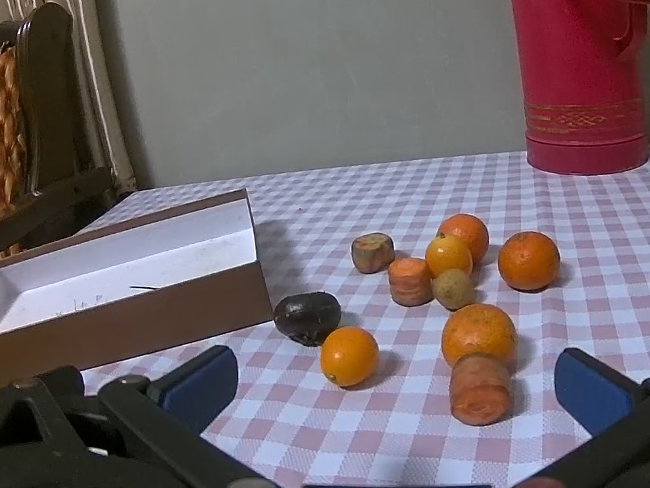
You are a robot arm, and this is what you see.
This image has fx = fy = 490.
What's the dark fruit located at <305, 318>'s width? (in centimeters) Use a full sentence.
The physical width of the dark fruit located at <305, 318> comes out to 4.1 centimeters.
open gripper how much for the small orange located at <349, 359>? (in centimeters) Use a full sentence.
The small orange located at <349, 359> has a width of 3.1 centimeters.
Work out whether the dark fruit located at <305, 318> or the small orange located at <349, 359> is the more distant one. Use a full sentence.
Between the dark fruit located at <305, 318> and the small orange located at <349, 359>, the greater distance from the camera belongs to the dark fruit.
